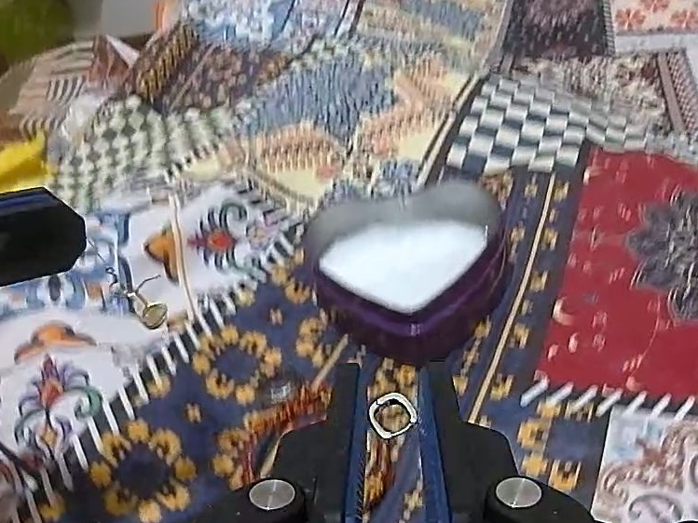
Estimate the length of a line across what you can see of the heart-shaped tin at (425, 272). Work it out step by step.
Physical span ≈ 8.9 cm
Endpoints: (317, 296), (506, 256)
Span in pixels = √((506 - 317)² + (296 - 256)²) = 193 px
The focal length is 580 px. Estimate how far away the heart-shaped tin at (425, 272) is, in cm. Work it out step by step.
Distance from the camera = focal length · physical span / span in pixels = 580 · 8.9 / 193 = 26.7 cm
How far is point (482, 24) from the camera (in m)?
0.729
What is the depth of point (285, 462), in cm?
8.9
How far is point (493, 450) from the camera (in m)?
0.092
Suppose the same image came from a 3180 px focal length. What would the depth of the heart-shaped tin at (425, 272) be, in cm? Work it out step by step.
Distance from the camera = focal length · physical span / span in pixels = 3180 · 8.9 / 193 = 146.6 cm
